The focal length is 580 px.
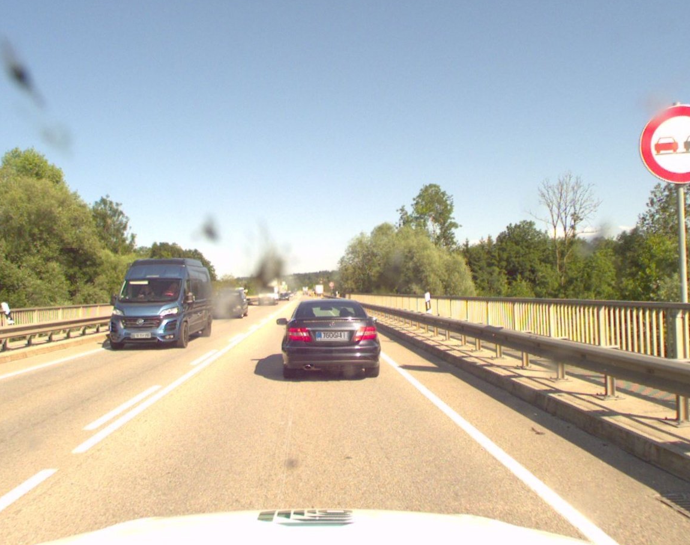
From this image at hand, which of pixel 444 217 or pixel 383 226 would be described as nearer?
pixel 383 226

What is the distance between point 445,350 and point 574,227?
243 feet

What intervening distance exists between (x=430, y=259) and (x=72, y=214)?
106 ft

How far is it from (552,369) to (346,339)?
3.13m

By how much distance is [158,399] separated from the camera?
8.01 meters

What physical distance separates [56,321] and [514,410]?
13.8 metres

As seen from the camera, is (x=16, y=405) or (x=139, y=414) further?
(x=16, y=405)

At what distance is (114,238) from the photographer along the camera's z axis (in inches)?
2639

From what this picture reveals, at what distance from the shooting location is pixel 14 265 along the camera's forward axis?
39.2m

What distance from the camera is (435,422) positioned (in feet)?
22.0

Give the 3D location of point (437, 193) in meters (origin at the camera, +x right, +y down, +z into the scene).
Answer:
(12.18, -10.51, 81.00)

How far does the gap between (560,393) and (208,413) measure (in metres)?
4.38

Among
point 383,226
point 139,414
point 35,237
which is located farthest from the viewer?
point 383,226

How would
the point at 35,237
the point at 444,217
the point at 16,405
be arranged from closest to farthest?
the point at 16,405, the point at 35,237, the point at 444,217

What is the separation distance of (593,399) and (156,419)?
204 inches

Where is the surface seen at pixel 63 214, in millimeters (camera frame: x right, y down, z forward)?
(-20453, -4094, 40558)

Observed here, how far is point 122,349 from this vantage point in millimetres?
15803

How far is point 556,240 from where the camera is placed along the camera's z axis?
80.6 m

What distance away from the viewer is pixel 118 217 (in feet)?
221

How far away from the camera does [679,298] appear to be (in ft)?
86.4

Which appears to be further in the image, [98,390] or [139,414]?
[98,390]

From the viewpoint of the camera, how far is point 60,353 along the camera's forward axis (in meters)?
15.0

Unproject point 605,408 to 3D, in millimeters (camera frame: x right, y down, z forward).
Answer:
(2763, 1455, 6496)
